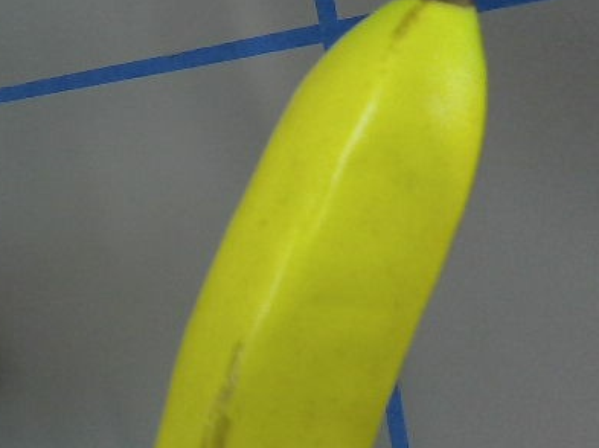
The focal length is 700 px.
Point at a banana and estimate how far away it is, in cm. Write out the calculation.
Location: (329, 258)
Edges: (232, 216), (432, 289)
Span in the image = sqrt((432 - 232)^2 + (289 - 216)^2) = 213 px
Real span ≈ 3.8 cm
Depth = focal length * real span / span in the image = 700 * 3.8 / 213 = 12.5 cm
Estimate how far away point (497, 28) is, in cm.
33.4
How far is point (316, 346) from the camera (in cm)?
11.9
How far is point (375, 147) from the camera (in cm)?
11.8
